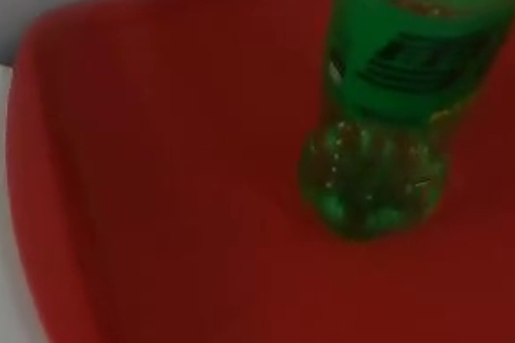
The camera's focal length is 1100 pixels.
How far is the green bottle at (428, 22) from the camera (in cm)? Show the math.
Physical size: about 5.5 cm
Edges: (335, 4), (505, 38)
Size in the image = sqrt((505 - 335)^2 + (38 - 4)^2) = 173 px
Depth = focal length * physical size / size in the image = 1100 * 5.5 / 173 = 35.0 cm
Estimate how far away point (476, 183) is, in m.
0.496
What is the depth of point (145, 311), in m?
0.470
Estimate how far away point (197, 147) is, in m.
0.505
